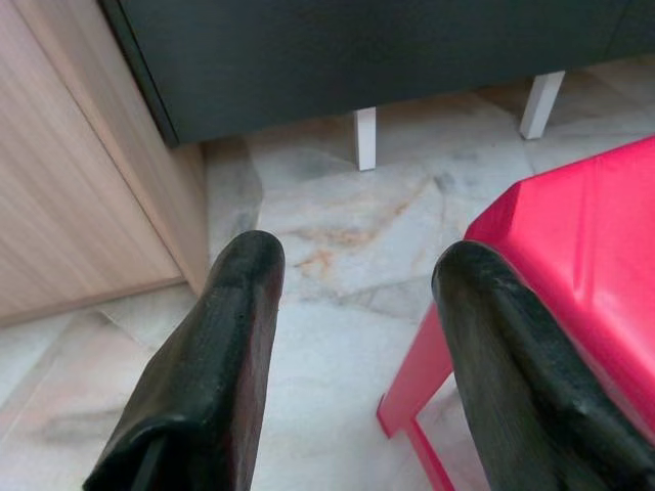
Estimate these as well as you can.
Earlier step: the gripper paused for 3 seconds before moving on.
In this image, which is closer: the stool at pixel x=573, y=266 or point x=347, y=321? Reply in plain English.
Looks like the stool at pixel x=573, y=266.
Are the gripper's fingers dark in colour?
Yes, they are.
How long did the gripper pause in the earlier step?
It paused for 3 seconds.
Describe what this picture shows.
Two black gripper fingers point out over a pale marble-look floor, with a pinkish-red plastic stool on the right, a light wood-grain panel on the left, and a dark piece of furniture on white legs ahead.
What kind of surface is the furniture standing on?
It is standing on a pale, marble-look floor with grey and brownish veining.
